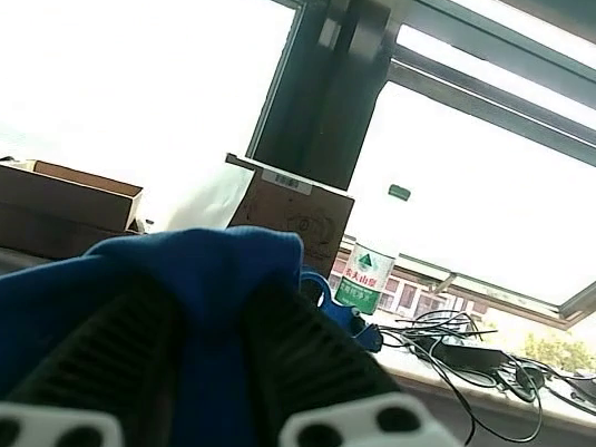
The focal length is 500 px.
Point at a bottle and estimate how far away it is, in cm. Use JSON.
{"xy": [377, 248], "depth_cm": 70.8}
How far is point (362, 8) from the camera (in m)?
0.81
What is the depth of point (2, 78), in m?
0.85
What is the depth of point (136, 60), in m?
0.86
